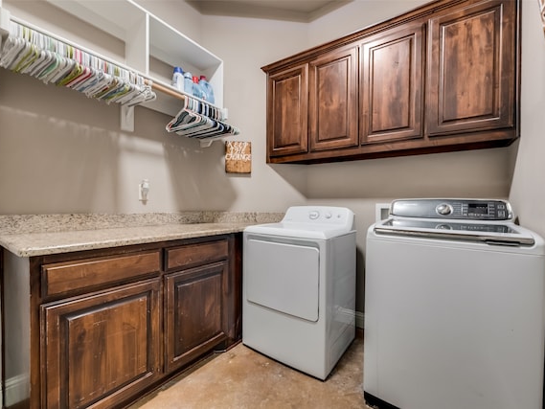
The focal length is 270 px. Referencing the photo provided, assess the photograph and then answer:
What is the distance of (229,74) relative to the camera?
2481 millimetres

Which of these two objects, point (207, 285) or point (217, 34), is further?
point (217, 34)

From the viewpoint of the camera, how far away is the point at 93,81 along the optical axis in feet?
4.54

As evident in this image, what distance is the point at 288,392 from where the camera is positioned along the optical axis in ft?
5.13

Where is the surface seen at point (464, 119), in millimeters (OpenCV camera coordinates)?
(1151, -515, 1680)

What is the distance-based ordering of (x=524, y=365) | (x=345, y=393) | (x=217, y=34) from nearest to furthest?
(x=524, y=365)
(x=345, y=393)
(x=217, y=34)

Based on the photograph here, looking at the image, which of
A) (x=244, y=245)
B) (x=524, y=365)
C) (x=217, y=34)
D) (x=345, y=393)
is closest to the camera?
(x=524, y=365)

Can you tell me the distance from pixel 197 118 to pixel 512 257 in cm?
181

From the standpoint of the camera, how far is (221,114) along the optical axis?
2.05 meters

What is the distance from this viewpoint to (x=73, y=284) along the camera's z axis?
1117mm

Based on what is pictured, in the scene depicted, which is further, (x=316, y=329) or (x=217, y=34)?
(x=217, y=34)

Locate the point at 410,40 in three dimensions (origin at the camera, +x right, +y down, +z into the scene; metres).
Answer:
(0.91, -1.09, 1.84)

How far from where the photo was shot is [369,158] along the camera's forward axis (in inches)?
91.5

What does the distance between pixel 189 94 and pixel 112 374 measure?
175 centimetres

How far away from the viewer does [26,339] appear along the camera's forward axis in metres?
1.07

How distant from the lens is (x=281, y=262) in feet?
5.89

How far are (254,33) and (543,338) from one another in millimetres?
2860

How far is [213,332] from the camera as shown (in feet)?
5.92

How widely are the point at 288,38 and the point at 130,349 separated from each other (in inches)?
111

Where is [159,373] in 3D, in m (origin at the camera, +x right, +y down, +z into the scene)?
(-0.62, 0.93, 1.46)

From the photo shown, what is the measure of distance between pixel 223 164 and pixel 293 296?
134cm

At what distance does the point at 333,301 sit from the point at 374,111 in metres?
1.35

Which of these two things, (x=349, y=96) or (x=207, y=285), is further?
(x=349, y=96)
